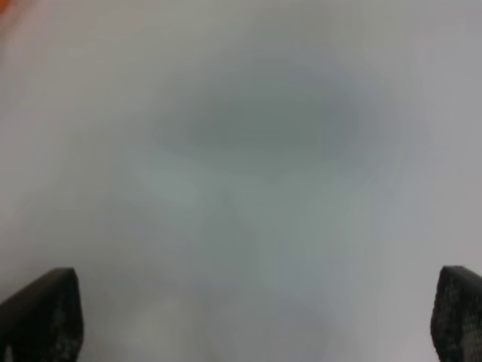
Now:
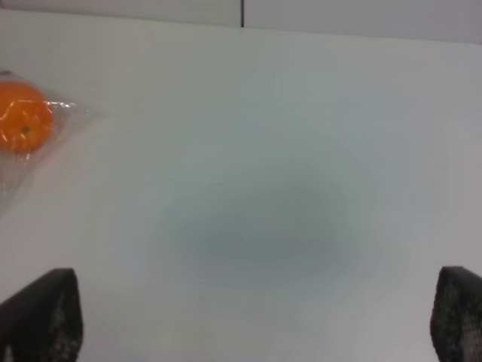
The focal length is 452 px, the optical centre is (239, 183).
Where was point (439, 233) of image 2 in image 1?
[478, 126]
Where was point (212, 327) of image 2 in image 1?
[218, 237]
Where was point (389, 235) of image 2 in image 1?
[420, 130]
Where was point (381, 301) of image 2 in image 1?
[404, 207]
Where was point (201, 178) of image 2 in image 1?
[201, 61]
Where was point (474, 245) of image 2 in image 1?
out of view
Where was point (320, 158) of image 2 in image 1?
[343, 33]
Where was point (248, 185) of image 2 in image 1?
[256, 70]
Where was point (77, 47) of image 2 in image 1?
out of view
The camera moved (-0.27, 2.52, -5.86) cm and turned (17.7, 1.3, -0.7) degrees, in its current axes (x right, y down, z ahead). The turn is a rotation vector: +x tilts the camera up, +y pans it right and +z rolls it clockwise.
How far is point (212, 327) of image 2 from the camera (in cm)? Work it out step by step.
Match in image 1: (218, 237)
Lens distortion: small
Corrected for the turn = (218, 237) rotated by (-17.7, -1.3, 0.7) degrees = (204, 389)
Disparity in y = 389 - 327 = 62 px
Pixels from centre = 389 - 183 = 206 px
Depth = (focal length * move down - pixels from centre * move ahead) / disparity = (452 * 2.52 - 206 * (-5.86)) / 62 = (1139.04 - (-1207.16)) / 62 = 2346.2 / 62 = 37.8 cm
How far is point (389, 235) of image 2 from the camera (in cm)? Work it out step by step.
Match in image 1: (420, 130)
Lens distortion: small
Corrected for the turn = (420, 130) rotated by (-17.7, -1.3, 0.7) degrees = (410, 273)
Disparity in y = 273 - 235 = 38 px
Pixels from centre = 273 - 183 = 90 px
Depth = (focal length * move down - pixels from centre * move ahead) / disparity = (452 * 2.52 - 90 * (-5.86)) / 38 = (1139.04 - (-527.4)) / 38 = 1666.44 / 38 = 43.9 cm
